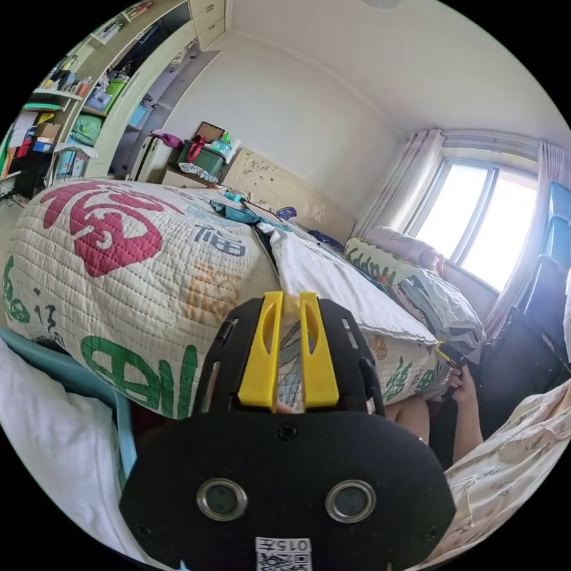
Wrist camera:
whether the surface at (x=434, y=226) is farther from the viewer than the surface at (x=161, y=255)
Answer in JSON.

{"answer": true}

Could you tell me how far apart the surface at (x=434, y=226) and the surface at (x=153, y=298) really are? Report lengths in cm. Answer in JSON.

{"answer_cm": 479}

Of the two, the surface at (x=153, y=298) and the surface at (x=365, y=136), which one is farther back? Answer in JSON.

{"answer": "surface at (x=365, y=136)"}

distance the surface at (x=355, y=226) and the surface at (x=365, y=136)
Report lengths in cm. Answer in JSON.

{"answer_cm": 261}

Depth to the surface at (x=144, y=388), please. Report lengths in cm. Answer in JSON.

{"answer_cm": 24}

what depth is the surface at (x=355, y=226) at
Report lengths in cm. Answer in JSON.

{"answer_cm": 468}

